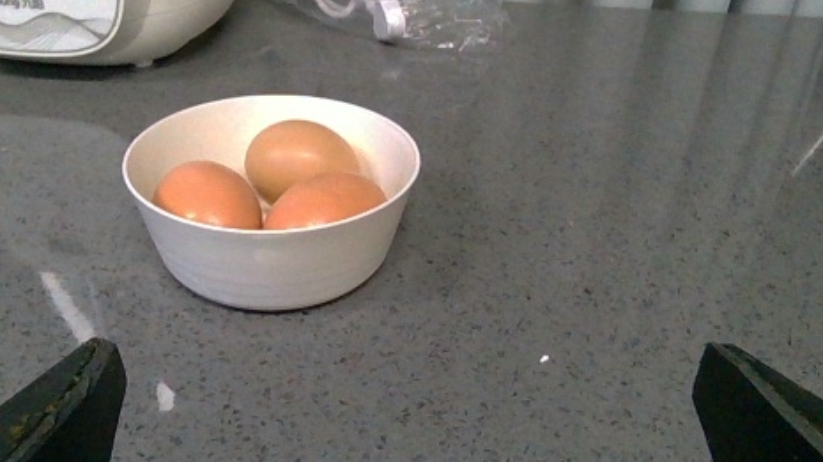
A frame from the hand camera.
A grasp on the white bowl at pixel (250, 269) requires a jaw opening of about 0.096 metres.
